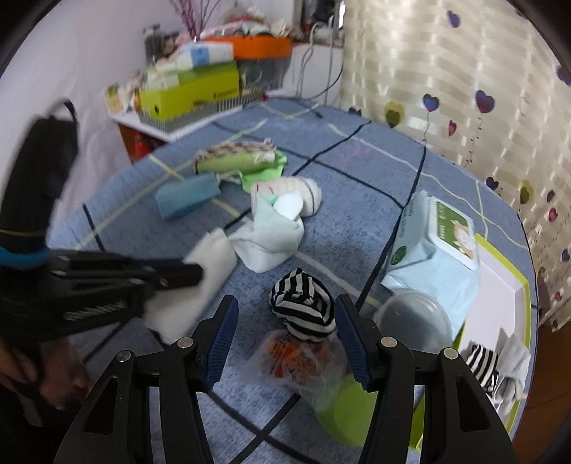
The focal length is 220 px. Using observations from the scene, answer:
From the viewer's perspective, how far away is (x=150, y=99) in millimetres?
402

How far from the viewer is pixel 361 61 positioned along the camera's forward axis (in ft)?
1.331

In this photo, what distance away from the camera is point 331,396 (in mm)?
111

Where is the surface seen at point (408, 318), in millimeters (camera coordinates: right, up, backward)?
(89, -54, -133)

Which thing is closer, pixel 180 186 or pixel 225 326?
pixel 225 326

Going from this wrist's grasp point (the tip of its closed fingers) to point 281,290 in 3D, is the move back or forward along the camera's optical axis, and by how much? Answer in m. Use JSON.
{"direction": "forward", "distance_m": 0.043}

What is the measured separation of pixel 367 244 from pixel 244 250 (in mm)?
136

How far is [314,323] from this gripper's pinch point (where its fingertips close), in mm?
32

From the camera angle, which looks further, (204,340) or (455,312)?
(455,312)

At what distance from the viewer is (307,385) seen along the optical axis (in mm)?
126

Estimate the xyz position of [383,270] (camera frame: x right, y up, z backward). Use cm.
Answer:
(10.6, -3.0, -22.0)

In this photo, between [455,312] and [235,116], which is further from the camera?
[235,116]

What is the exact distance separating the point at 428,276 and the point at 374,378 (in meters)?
0.132

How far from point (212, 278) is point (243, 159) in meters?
0.165

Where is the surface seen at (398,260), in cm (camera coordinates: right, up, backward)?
(11.2, -1.8, -19.6)

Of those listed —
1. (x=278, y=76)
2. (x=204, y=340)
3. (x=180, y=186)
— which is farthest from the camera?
(x=278, y=76)

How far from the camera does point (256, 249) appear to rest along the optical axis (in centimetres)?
19.4

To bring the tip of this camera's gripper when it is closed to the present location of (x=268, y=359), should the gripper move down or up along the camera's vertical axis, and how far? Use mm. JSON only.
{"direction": "down", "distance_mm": 45}

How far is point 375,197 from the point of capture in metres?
0.289

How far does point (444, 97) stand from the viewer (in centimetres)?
34.4

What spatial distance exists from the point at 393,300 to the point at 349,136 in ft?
1.254

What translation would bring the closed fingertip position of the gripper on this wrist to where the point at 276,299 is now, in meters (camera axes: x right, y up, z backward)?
(-0.008, -0.008, -0.038)

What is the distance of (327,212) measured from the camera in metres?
0.270

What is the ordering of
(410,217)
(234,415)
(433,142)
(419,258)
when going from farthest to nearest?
(433,142)
(410,217)
(419,258)
(234,415)

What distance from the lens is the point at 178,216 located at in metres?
0.254

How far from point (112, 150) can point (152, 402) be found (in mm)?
1141

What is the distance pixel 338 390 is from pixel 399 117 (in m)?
0.602
